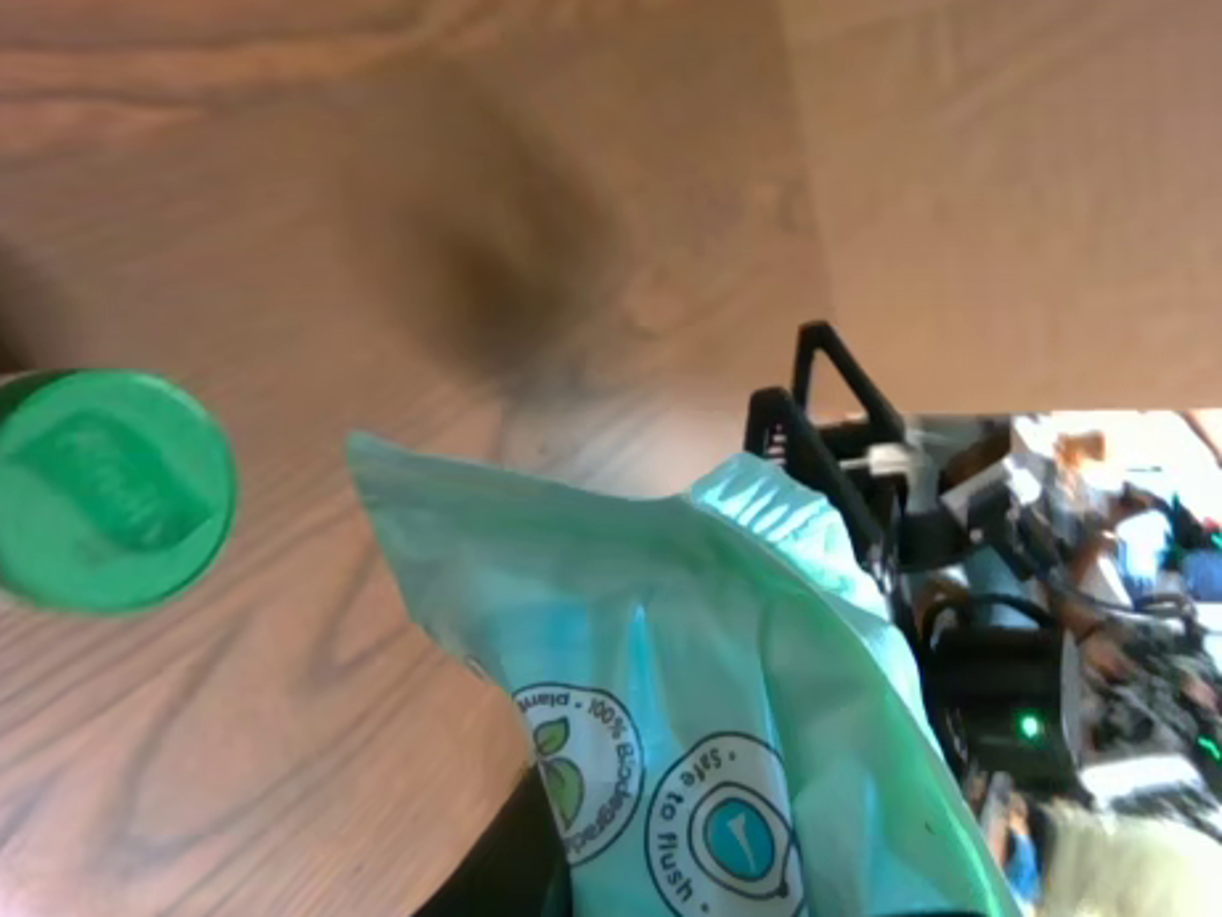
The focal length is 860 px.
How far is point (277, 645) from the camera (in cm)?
35.9
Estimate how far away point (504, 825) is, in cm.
6.9
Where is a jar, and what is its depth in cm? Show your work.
Location: (38, 486)
Edges: (38, 372), (38, 605)
Apparent span = 605 - 372 = 233 px
Real span ≈ 5.8 cm
Distance from the camera = focal length × real span / apparent span = 860 × 5.8 / 233 = 21.4 cm
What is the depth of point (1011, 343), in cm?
87.0
